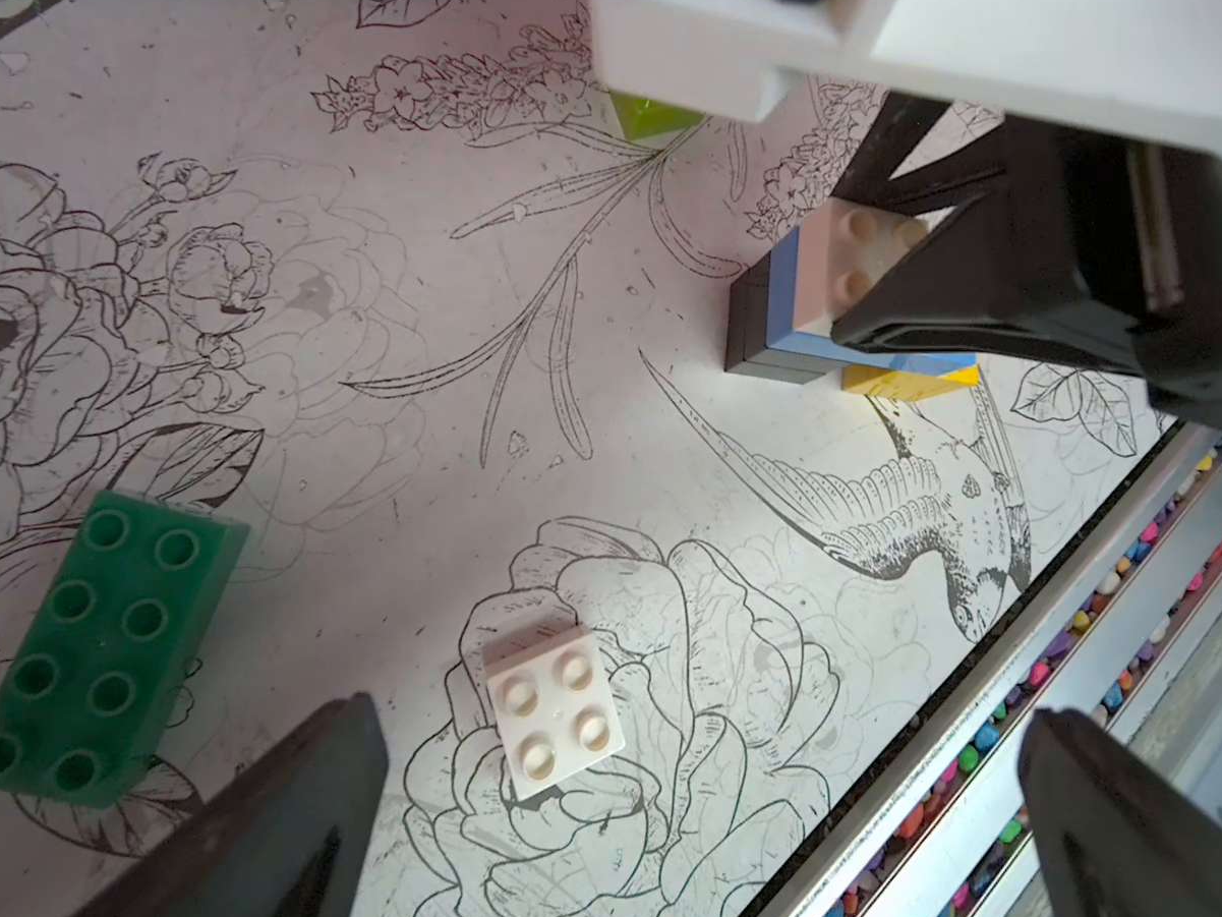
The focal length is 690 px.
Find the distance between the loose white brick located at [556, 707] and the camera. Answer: 19.1 cm.
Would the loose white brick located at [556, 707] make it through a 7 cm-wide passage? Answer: Yes.
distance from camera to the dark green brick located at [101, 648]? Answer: 16.4 cm.
